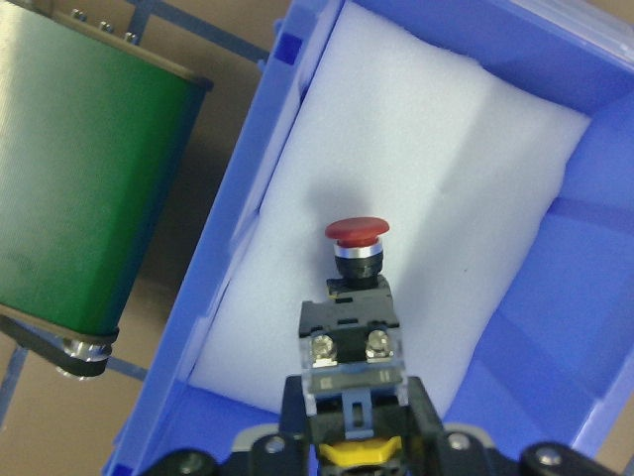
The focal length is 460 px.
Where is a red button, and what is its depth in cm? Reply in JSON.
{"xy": [360, 232], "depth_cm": 26.3}
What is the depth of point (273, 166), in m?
0.274
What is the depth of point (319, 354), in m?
0.138
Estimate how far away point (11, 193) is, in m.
0.243
